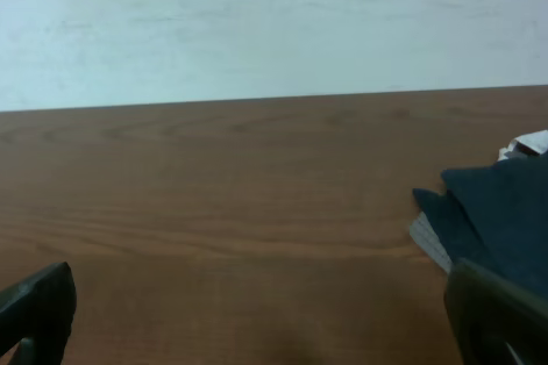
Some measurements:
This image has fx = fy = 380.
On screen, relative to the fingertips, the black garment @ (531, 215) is higher.
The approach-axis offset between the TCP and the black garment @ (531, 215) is 175 millimetres.
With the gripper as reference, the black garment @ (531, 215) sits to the right.
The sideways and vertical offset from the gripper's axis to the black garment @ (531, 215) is 212 millimetres to the right and 93 millimetres down.
